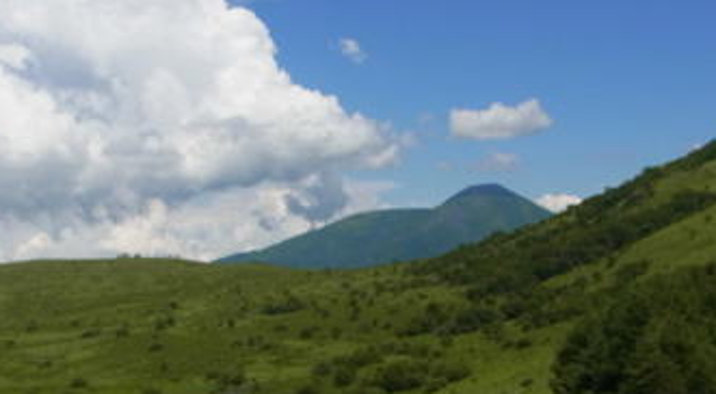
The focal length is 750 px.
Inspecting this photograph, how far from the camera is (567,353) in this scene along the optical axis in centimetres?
6880

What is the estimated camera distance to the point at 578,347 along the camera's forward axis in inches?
2669

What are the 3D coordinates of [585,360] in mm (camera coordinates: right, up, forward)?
(18450, -13300, 58870)

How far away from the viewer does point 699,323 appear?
54.5 metres

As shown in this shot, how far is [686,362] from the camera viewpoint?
155ft

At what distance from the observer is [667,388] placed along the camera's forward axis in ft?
147

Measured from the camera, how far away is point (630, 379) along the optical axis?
49491mm

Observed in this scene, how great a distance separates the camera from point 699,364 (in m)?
45.6

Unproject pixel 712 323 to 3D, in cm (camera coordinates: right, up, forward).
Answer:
(2732, -976, 5477)

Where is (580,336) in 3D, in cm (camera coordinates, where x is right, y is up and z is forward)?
(2101, -1319, 6848)

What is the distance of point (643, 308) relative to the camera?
60.3m

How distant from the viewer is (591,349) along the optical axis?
5959cm
